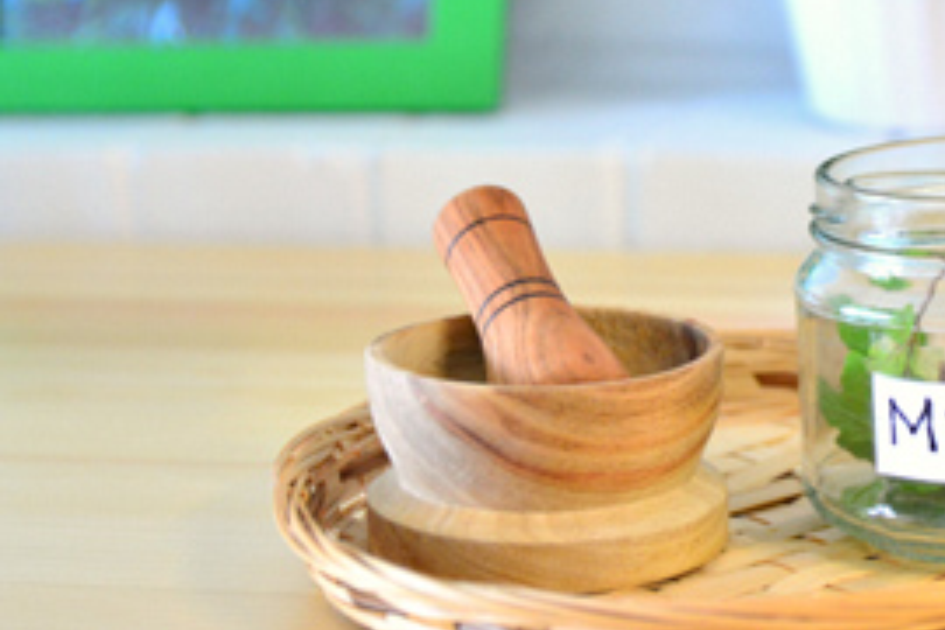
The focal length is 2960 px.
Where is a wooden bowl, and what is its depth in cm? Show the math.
Location: (544, 418)
Endpoints: (376, 421), (715, 411)
Size in pixels = √((715 − 376)² + (421 − 411)²) = 339 px
True size ≈ 7.9 cm
Depth = focal length × true size / size in pixels = 2960 × 7.9 / 339 = 69.0 cm
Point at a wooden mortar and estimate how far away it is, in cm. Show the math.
Location: (547, 446)
Endpoints: (379, 435), (719, 477)
Size in pixels = √((719 − 379)² + (477 − 435)²) = 343 px
True size ≈ 8.0 cm
Depth = focal length × true size / size in pixels = 2960 × 8.0 / 343 = 69.0 cm
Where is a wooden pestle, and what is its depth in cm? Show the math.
Location: (516, 295)
Endpoints: (456, 197), (572, 379)
Size in pixels = √((572 − 456)² + (379 − 197)²) = 216 px
True size ≈ 5.2 cm
Depth = focal length × true size / size in pixels = 2960 × 5.2 / 216 = 71.3 cm
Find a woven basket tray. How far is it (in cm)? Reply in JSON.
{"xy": [757, 586], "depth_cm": 70.2}
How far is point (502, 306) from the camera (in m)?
0.716
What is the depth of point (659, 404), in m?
0.686
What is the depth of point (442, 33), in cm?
123.4
